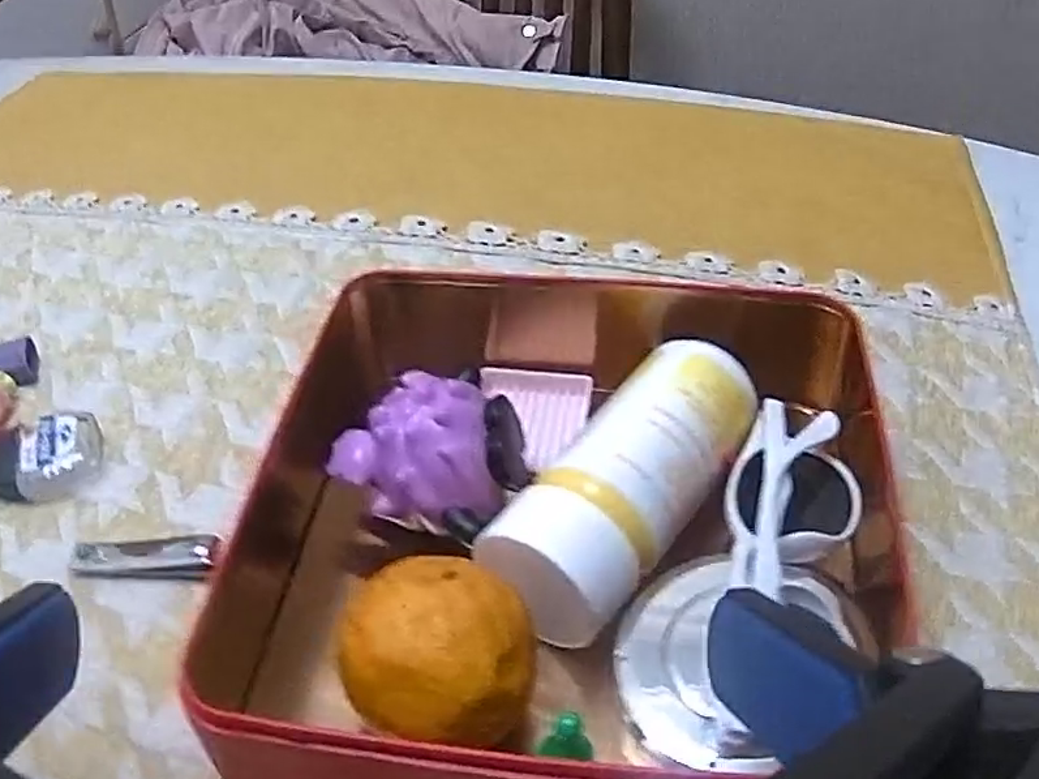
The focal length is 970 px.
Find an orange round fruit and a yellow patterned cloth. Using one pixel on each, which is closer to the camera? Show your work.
Orange round fruit: at (439, 654), depth ~ 23.2 cm
Yellow patterned cloth: at (459, 145), depth ~ 54.1 cm
Depths: 23.2 < 54.1
Closer to the camera: orange round fruit
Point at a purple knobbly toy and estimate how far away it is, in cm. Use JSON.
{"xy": [413, 452], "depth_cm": 29.7}
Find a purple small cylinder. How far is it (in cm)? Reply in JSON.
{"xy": [5, 367], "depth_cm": 41.5}
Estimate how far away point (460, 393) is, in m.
0.310
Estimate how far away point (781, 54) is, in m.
1.160
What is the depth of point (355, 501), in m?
0.341
